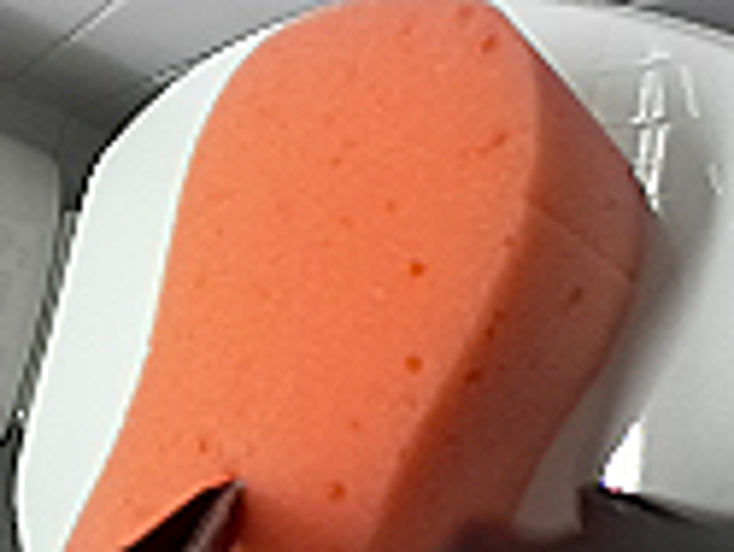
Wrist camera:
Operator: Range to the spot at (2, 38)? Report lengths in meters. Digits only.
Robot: 0.438
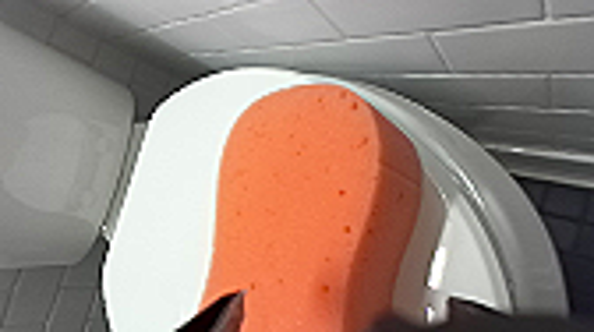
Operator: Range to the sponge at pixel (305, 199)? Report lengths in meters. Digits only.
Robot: 0.162
